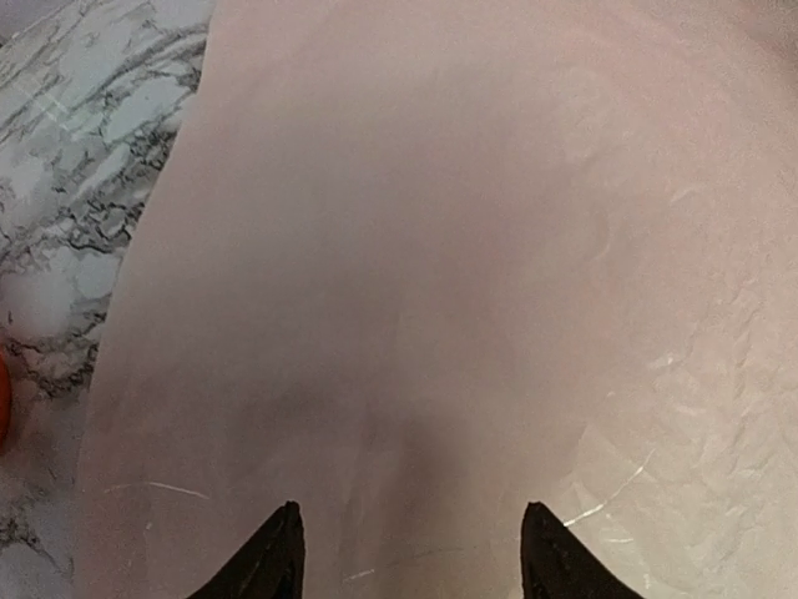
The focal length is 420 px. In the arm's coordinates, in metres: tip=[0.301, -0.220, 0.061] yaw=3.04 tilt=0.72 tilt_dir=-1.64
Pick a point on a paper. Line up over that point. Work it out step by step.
Paper: at (458, 271)
Spot straight below the gripper: (415, 500)
Error right in the image ≈ 0.016 m
Error up in the image ≈ 0.080 m
Image right, in the arm's axes = (cos(yaw), sin(yaw)) = (cos(3.04), sin(3.04)) = (-0.995, 0.101)
Image up, in the arm's axes = (-sin(yaw), cos(yaw)) = (-0.101, -0.995)
Move = error right × image right + error up × image up = 0.016 × (-0.995, 0.101) + 0.080 × (-0.101, -0.995) = (-0.024, -0.078) m
New position = tip + move = (0.301, -0.220) + (-0.024, -0.078) = (0.277, -0.298) m
Length of the move = √((-0.024)² + (-0.078)²) = 0.082 m
Already lined up (within 0.02 m)? 0.082 ≥ 0.02, so no
